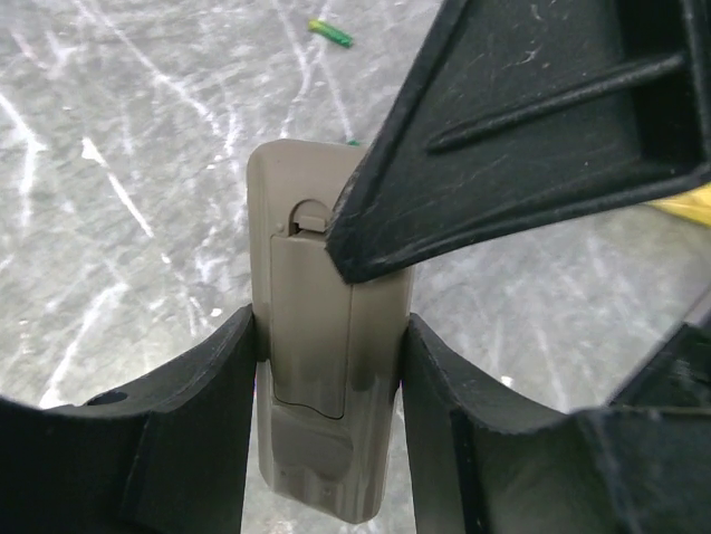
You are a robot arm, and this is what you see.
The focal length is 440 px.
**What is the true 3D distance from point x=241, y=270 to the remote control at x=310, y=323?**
around 8.9 inches

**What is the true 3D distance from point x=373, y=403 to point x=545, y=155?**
around 3.4 inches

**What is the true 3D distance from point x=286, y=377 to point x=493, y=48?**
around 4.2 inches

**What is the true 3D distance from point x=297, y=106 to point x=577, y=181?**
around 13.5 inches

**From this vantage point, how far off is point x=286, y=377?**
around 5.4 inches

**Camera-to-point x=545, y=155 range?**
around 3.6 inches

